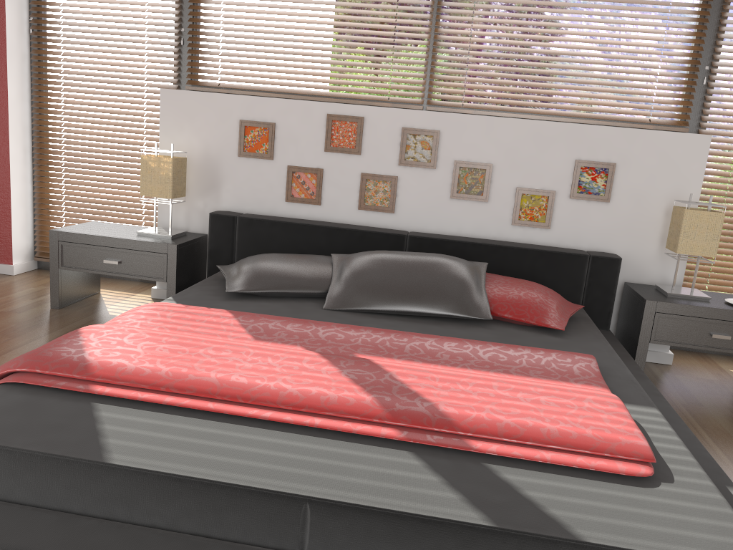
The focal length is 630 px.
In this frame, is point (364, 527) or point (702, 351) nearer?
point (364, 527)

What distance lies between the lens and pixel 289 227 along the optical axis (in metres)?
3.36

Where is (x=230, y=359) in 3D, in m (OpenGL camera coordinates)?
(-0.40, -0.25, -1.88)

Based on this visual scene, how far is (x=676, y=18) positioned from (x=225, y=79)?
2.48m

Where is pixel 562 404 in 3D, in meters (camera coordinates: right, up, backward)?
(0.54, -0.36, -1.77)

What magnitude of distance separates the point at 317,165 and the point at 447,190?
0.72m

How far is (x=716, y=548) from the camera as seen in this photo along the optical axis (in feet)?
4.09

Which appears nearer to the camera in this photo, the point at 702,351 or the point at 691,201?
the point at 691,201

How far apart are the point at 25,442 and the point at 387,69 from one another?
9.38ft

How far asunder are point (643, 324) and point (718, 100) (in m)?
1.35

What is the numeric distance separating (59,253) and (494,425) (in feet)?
8.59

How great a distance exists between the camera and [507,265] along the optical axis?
3.24m

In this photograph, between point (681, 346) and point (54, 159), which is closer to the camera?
point (681, 346)

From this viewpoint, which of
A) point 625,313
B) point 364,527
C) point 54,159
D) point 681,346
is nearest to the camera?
point 364,527

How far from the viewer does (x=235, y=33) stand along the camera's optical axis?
3728 mm

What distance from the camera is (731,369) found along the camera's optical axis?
3.41m

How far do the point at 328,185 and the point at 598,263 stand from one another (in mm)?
1462

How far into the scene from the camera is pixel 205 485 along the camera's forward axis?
1.32 meters

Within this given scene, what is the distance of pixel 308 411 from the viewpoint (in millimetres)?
1624

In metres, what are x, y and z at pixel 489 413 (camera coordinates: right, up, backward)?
(0.32, -0.36, -1.66)

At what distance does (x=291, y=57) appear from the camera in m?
3.66

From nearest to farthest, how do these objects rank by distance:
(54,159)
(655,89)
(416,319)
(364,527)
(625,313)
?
(364,527) → (416,319) → (625,313) → (655,89) → (54,159)

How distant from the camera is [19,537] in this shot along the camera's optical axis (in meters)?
1.28
